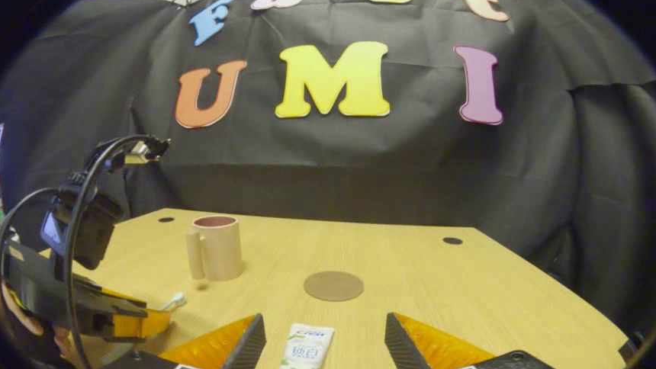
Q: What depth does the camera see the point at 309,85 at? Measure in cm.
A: 72.9 centimeters or so.
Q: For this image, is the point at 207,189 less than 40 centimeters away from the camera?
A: Nope.
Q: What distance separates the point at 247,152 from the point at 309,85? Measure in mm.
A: 317 millimeters or so.
